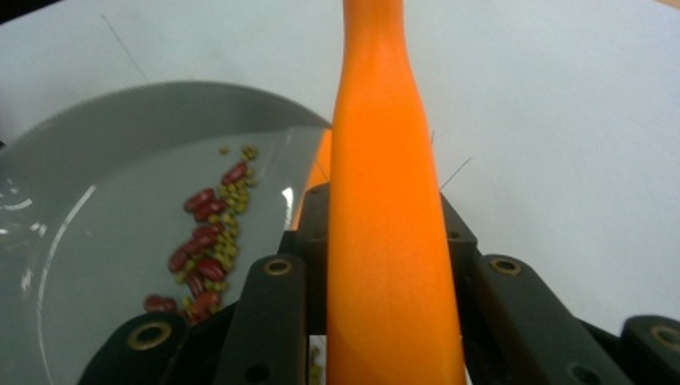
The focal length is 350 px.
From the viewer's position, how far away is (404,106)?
0.085 m

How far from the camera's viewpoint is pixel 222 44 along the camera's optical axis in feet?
0.822

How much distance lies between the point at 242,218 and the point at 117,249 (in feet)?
0.214

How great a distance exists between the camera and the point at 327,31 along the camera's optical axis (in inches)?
9.70

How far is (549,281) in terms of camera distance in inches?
5.87

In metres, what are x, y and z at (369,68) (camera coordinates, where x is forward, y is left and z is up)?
(0.090, -0.008, 0.032)

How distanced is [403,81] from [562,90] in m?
0.162

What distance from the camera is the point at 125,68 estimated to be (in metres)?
0.248

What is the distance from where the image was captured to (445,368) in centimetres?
6.1

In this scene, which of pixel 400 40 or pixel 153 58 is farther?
pixel 153 58

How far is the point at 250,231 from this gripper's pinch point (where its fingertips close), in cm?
8.2

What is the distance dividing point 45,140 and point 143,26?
0.489 feet

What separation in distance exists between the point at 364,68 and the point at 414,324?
63mm

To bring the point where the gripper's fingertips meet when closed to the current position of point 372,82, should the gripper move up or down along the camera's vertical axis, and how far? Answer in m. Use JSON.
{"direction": "up", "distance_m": 0.034}

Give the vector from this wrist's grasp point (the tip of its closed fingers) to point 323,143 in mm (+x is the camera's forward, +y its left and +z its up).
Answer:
(82, 18, 33)

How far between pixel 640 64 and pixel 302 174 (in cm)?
21.0

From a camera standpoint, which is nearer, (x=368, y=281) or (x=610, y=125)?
(x=368, y=281)

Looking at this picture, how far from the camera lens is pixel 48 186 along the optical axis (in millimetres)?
171

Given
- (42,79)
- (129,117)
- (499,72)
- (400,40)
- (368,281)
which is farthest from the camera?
(42,79)

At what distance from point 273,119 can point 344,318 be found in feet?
0.496

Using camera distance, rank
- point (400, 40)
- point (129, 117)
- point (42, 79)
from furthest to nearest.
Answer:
point (42, 79)
point (129, 117)
point (400, 40)

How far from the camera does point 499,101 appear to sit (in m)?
0.201

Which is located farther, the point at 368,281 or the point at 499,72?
the point at 499,72

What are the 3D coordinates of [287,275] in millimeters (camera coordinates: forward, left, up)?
(71, 10, -17)

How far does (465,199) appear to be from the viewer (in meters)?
0.172

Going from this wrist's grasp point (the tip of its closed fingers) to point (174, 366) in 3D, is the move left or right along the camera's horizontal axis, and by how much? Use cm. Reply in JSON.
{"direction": "left", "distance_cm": 3.4}

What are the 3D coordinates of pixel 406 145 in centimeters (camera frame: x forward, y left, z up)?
(8.1, -1.6, 1.1)
